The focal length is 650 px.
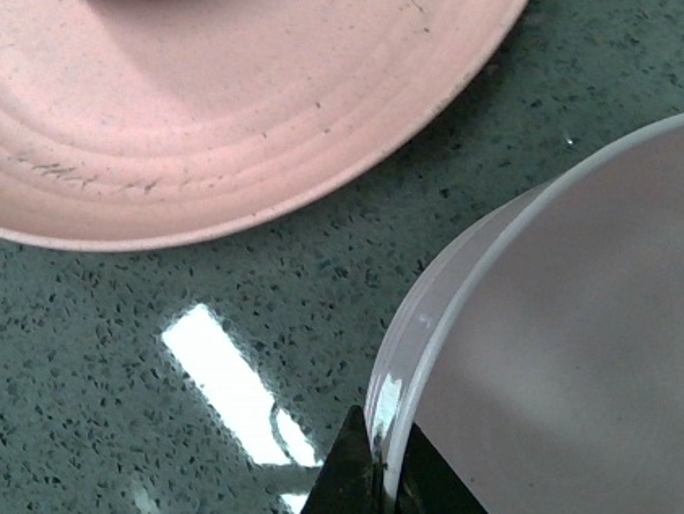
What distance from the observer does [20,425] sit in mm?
180

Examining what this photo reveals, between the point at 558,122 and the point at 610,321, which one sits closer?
the point at 610,321

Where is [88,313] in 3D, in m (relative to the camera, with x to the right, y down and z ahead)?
(-0.074, 0.016, 0.184)

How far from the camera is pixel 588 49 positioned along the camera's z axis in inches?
7.25

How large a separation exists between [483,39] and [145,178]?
0.316 ft

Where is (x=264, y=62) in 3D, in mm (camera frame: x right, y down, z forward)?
(-22, -56, 186)

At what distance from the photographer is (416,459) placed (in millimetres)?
86

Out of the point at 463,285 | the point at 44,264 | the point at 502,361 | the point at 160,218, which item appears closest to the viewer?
the point at 463,285

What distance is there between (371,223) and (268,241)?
1.15 inches

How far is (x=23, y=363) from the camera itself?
18.3 cm

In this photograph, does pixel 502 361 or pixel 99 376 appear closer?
pixel 502 361

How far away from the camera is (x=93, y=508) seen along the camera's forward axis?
0.174 meters

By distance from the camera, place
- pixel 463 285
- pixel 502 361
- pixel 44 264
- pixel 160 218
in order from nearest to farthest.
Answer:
pixel 463 285 < pixel 502 361 < pixel 160 218 < pixel 44 264

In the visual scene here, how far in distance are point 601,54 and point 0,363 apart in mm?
193

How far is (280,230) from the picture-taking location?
0.183 metres

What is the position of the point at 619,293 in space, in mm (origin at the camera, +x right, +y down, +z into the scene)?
(61, 8, 146)

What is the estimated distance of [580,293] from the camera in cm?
14.5

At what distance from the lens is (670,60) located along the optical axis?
0.596 ft

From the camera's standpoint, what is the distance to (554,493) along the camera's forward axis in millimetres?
147

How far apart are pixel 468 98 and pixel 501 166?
0.070 feet

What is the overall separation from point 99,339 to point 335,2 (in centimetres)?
11.9

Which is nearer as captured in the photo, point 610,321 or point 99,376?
point 610,321

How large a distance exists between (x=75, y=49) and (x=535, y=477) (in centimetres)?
17.4
